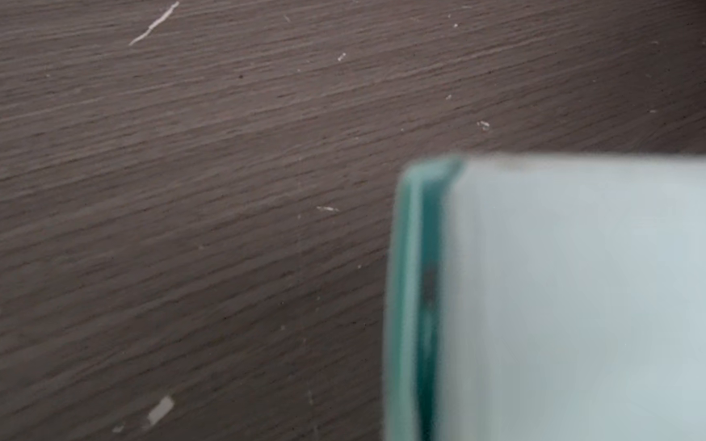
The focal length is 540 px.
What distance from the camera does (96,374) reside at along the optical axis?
0.133 m

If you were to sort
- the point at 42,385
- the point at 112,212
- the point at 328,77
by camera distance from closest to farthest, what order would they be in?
1. the point at 42,385
2. the point at 112,212
3. the point at 328,77

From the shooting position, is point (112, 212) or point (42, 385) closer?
point (42, 385)

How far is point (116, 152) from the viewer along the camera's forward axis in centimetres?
16.0

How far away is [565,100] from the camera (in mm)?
184

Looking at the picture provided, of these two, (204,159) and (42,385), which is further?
(204,159)

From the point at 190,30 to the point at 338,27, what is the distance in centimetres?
4.9

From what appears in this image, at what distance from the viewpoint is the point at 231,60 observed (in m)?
0.179

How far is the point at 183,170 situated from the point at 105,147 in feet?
0.074

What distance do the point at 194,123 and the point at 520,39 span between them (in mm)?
120

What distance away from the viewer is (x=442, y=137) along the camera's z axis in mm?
172

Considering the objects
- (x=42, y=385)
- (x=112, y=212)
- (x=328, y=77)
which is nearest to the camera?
(x=42, y=385)

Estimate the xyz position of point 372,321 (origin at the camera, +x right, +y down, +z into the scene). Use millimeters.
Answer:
(6, 24, 144)

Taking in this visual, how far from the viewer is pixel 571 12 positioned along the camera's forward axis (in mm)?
207

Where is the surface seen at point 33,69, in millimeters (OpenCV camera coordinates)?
(-93, -43, 170)

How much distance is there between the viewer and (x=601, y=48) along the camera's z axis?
0.653ft

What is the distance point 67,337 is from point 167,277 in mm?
24

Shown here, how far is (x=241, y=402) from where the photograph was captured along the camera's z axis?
0.434 feet

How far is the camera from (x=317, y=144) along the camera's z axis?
16.7 cm

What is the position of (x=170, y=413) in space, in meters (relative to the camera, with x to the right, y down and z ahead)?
(-0.040, 0.040, 0.131)

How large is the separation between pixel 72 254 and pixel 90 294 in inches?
0.47

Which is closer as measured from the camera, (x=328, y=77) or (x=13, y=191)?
(x=13, y=191)

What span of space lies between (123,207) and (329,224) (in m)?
0.054
